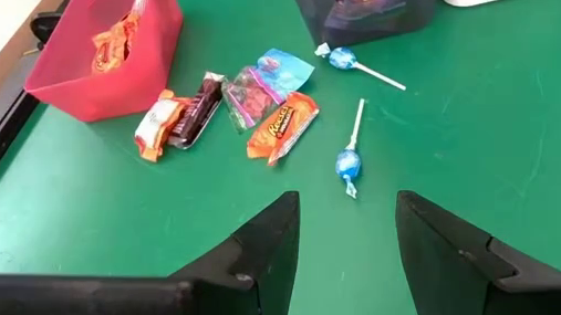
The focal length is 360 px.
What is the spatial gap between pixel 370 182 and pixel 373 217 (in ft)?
0.093

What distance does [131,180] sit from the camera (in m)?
0.356

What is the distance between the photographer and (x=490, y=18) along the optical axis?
0.323 m

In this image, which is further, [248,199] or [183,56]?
[183,56]

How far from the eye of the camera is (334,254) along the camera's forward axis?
25.7cm

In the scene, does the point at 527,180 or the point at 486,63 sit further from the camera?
the point at 486,63

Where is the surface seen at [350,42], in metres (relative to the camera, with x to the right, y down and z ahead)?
(0.071, -0.117, 0.356)

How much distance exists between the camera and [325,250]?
0.260 m

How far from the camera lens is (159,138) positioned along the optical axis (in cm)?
34.8

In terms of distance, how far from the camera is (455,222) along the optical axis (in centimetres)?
7.9

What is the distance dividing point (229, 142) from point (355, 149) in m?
0.121

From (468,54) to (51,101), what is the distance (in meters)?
0.413

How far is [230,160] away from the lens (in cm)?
33.1

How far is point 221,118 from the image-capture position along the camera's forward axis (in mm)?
363

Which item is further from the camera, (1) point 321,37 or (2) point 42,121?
(2) point 42,121

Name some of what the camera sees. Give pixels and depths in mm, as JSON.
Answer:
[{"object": "unsorted candy", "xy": [262, 113], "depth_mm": 343}]

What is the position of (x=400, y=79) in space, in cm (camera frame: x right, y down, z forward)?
(11.0, -7.2, 32.0)

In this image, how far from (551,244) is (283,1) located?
36.9cm
